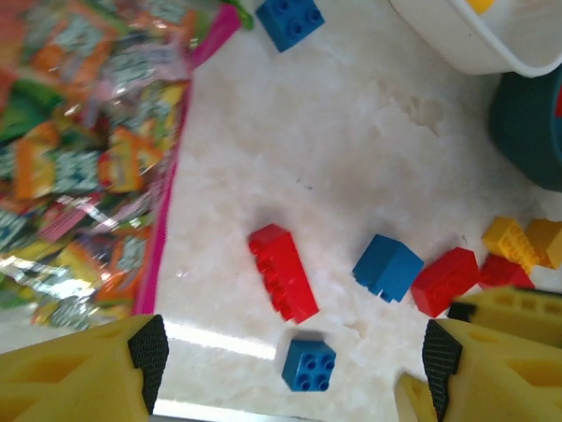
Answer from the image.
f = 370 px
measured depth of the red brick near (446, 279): 0.321 metres.
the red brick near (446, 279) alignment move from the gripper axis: Right by 0.133 metres, down by 0.131 metres.
